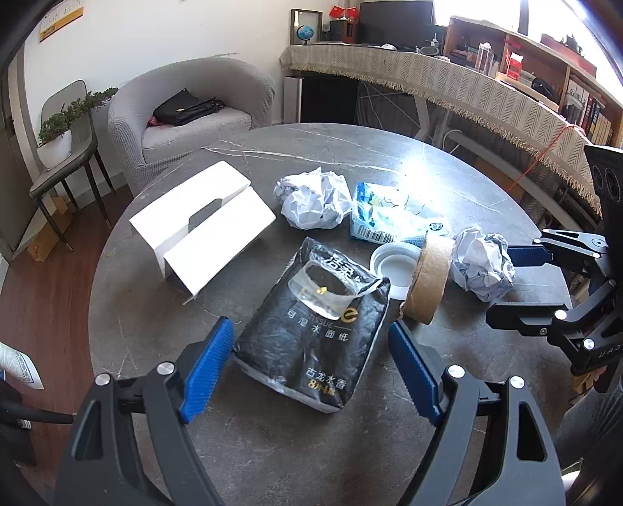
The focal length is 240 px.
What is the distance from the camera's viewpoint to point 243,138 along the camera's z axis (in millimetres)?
294

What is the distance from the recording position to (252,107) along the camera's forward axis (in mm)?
871

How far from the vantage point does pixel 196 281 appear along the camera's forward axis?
4.15 inches

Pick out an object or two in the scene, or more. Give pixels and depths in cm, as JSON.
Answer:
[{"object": "grey armchair", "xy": [203, 97], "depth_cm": 97.5}, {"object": "grey marble table", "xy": [311, 155], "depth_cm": 25.9}, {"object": "white cardboard box", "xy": [203, 222], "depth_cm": 12.3}, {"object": "blue-and-white wet-wipe packet", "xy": [385, 218], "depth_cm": 17.1}, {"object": "black tissue pack", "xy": [311, 326], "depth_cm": 10.1}]

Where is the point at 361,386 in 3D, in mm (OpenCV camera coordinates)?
(26, 64, 105)

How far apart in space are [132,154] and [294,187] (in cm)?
89.1

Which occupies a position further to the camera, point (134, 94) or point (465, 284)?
point (134, 94)

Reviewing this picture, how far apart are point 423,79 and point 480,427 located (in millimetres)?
1002

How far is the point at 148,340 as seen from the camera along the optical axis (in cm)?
11.0

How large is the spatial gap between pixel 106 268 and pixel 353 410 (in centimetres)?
19.9

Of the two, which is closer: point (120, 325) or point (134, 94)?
point (120, 325)

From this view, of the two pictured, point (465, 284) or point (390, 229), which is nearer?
point (465, 284)

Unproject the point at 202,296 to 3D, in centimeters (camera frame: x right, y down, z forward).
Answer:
(-6.5, 2.3, 13.4)

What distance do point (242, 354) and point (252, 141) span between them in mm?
281

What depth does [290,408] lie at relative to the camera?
0.316 ft

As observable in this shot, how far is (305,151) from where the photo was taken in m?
0.268

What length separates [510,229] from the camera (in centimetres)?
20.0

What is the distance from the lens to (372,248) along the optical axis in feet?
0.548
